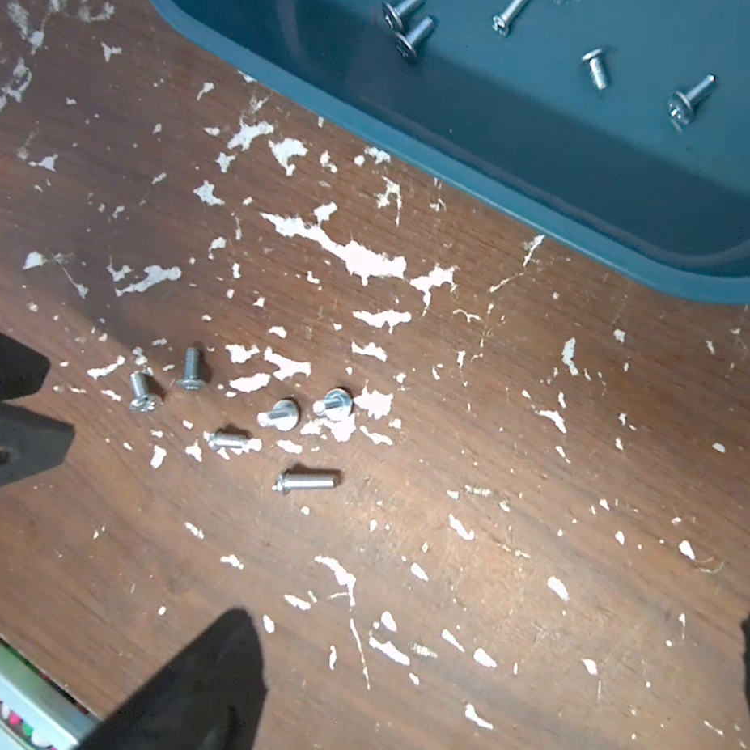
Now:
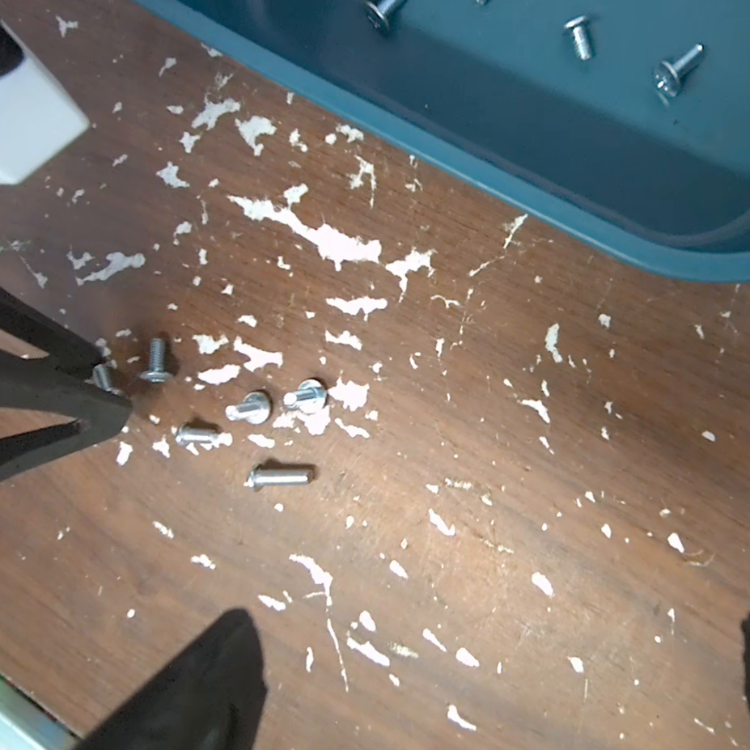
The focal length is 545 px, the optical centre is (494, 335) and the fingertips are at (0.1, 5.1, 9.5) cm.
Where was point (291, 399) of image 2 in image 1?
[319, 407]
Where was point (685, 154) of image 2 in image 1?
[697, 178]
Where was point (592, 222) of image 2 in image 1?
[606, 244]
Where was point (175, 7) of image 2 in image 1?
[209, 34]
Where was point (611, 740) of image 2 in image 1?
[623, 741]
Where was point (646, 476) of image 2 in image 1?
[658, 485]
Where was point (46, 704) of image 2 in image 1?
[79, 696]
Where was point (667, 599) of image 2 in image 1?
[678, 604]
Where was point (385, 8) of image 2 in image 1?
[413, 38]
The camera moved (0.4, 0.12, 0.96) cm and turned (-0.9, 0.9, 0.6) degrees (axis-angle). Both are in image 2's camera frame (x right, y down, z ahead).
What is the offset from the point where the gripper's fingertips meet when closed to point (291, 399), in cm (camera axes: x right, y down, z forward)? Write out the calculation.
Same point in image 1: (319, 407)
Lens distortion: small
With the camera's turn undone = (319, 407) rotated by (0.9, -0.9, -0.6) degrees = (311, 401)
Shift in x = 311 − 291 = 20 px
Pixels from centre = 311 − 494 = -183 px
Depth = (focal length × move right − pixels from centre × move ahead) ÷ shift = (545 × 0.4 − (-183) × 0.96) ÷ 20 = (218 − (-175.68)) ÷ 20 = 393.68 ÷ 20 = 19.7 cm
Right of the camera ≈ -7.4 cm
Down from the camera ≈ 2.1 cm
From the fingertips = (right, down, depth) − fingertips = (-7.4, 2.1, 19.7) − (0.1, 5.1, 9.5) = (-7.5, -3.0, 10.2) cm
Between the fingers? no
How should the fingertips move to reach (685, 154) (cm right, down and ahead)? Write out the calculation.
Same point in image 1: (697, 178)
Lens distortion: small, but non-square pixels can throw off triangulation
Depth ≈ 18.2 cm
Right of the camera ≈ 6.4 cm
Down from the camera ≈ -5.6 cm
From the fingertips = (right, down, depth) − fingertips = (6.4, -5.6, 18.2) − (0.1, 5.1, 9.5) = (6.3, -10.7, 8.7) cm
Between the fingers? no
